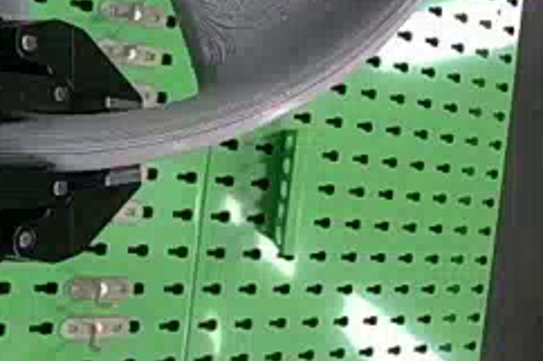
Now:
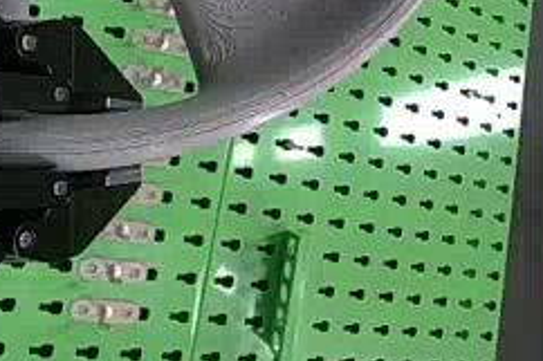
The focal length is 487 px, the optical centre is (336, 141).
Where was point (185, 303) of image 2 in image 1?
[186, 202]
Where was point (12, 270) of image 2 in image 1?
hidden
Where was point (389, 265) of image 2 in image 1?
[388, 164]
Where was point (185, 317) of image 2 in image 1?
[188, 215]
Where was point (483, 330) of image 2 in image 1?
[482, 226]
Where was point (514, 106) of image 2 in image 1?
[515, 2]
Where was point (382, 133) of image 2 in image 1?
hidden
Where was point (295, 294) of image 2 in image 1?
[295, 190]
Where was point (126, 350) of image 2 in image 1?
[134, 247]
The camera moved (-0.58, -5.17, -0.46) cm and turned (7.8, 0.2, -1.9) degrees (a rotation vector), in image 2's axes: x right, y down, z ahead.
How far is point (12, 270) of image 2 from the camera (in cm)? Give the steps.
In image 1: hidden, so can't triangulate
Depth by eye: about 56.1 cm
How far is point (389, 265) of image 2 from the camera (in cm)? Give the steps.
In image 1: (388, 164)
Lens distortion: small
Corrected for the turn = (388, 164) rotated by (-7.8, -0.2, 1.9) degrees = (385, 233)
Parallax in y = 233 - 265 = -32 px
Pixels from centre = 233 - 141 = 92 px
Depth = (focal length * move down - pixels from centre * move ahead) / parallax = (487 * (-5.17) - 92 * (-0.46)) / (-32) = (-2517.79 - (-42.32)) / (-32) = -2475.47 / (-32) = 77.4 cm
